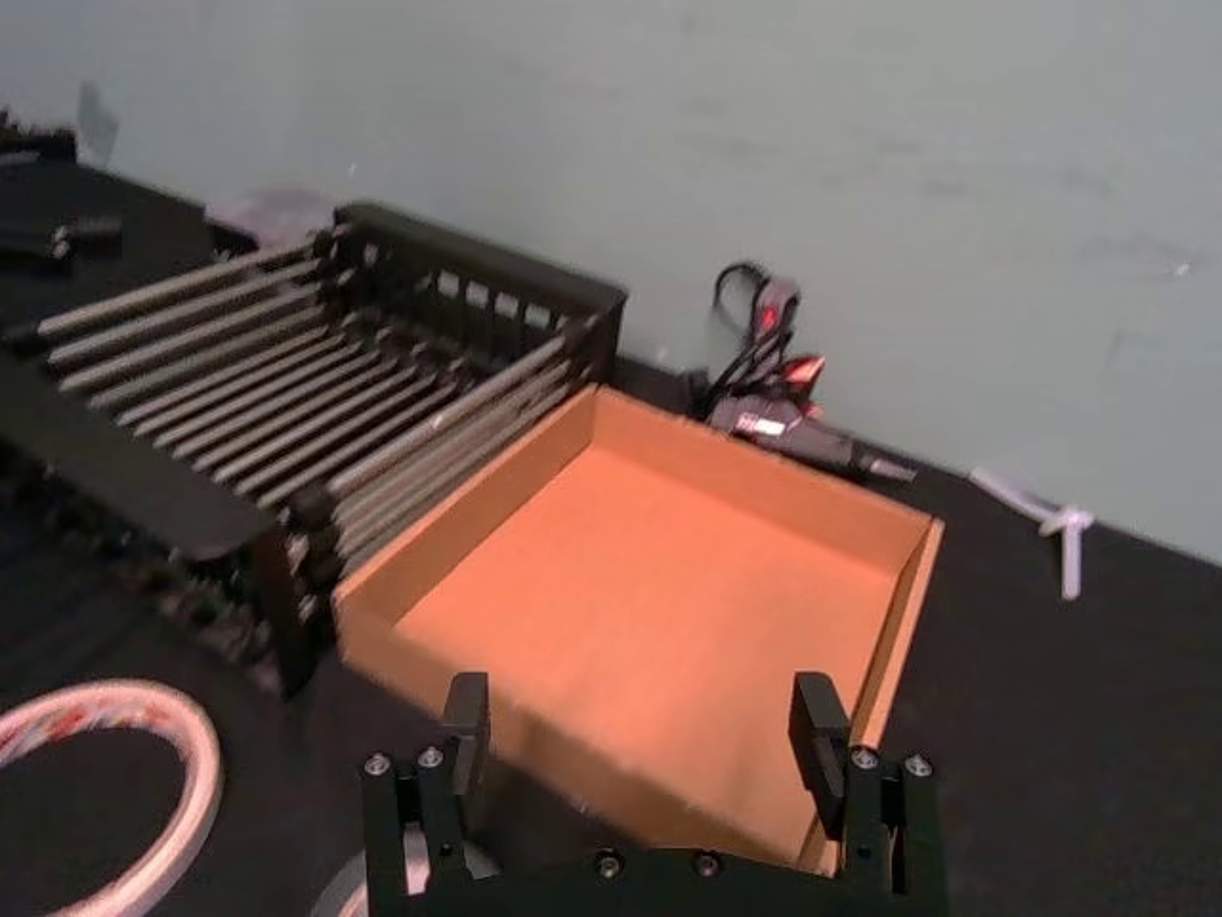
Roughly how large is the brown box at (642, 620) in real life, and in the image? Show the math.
Actual span ≈ 20.2 cm
Edges: (412, 526), (884, 719)
Span in the image = √((884 − 412)² + (719 − 526)²) = 510 px
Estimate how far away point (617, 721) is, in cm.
30.1
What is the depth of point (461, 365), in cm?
48.7
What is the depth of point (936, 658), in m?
0.348
